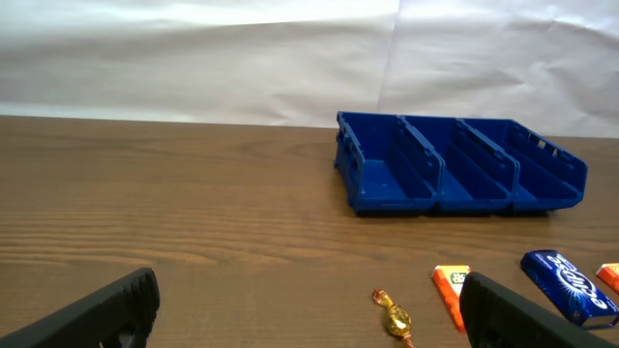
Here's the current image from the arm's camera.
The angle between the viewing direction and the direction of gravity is 58 deg.
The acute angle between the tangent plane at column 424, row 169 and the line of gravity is 5 deg.
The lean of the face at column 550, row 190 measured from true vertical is 2 deg.
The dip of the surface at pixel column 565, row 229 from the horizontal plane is 0 deg.
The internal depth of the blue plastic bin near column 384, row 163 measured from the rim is 78 mm.
